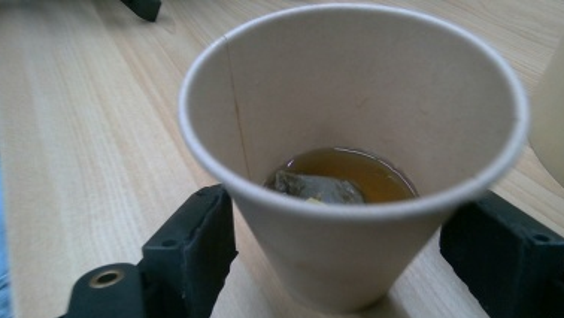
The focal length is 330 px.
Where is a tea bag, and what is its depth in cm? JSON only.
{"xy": [317, 185], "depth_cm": 10.6}
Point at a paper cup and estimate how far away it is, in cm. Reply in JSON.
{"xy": [346, 150], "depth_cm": 11.5}
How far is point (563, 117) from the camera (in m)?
0.148
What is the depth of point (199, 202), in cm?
8.0
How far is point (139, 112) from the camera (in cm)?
19.7
